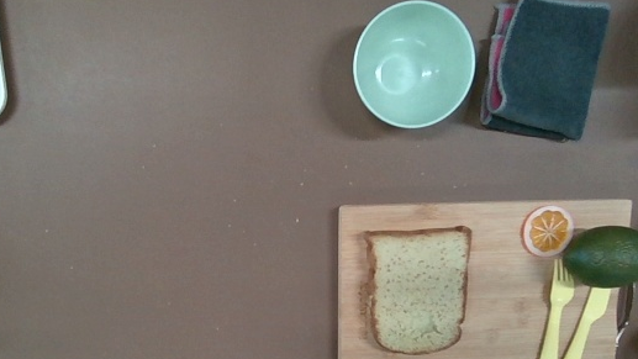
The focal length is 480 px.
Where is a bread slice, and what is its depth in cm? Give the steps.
Pixel: (417, 281)
Endpoints: (417, 231), (423, 353)
Size in pixels = √((423 − 417)² + (353 − 231)²) = 122 px
Actual size ≈ 14.1 cm
Depth = focal length × actual size / size in pixels = 480 × 14.1 / 122 = 55.5 cm
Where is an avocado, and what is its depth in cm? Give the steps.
Pixel: (610, 257)
Endpoints: (610, 226), (610, 286)
Size in pixels = 286 − 226 = 60 px
Actual size ≈ 6.3 cm
Depth = focal length × actual size / size in pixels = 480 × 6.3 / 60 = 50.4 cm
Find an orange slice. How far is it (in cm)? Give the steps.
Pixel: (549, 226)
Endpoints: (522, 231), (571, 231)
Size in pixels = 571 − 522 = 49 px
Actual size ≈ 5.6 cm
Depth = focal length × actual size / size in pixels = 480 × 5.6 / 49 = 54.9 cm
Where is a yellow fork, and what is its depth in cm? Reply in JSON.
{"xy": [563, 285], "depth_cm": 53.5}
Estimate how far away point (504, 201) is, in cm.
53.0
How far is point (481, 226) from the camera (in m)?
0.53
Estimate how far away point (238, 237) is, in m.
0.55
